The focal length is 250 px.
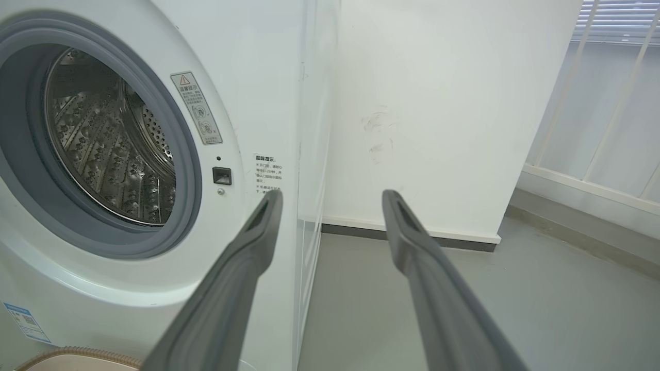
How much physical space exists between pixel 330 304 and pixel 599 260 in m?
1.12

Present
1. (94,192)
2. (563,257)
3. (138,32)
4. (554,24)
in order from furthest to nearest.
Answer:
(563,257) > (554,24) > (94,192) > (138,32)

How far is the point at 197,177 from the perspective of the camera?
327mm

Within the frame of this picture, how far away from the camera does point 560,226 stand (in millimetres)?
1125

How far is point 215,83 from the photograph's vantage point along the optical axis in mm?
257

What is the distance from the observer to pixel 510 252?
3.298 feet

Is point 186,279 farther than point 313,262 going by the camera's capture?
No

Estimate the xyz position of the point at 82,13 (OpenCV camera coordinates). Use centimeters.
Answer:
(-26.7, -18.4, 25.7)

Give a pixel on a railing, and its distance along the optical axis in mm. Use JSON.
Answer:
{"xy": [608, 131], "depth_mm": 1089}

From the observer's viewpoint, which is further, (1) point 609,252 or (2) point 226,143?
(1) point 609,252

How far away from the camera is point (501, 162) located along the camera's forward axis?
862mm

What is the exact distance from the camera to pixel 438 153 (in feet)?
2.88

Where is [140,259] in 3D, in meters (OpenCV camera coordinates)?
(-0.303, 0.123, 0.398)

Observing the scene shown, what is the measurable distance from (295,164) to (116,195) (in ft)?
1.96

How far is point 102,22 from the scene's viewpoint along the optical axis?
25.9 cm

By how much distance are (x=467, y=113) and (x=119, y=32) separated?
0.88m

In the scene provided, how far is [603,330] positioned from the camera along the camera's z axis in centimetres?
68.3

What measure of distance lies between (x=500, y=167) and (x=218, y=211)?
91.5 centimetres
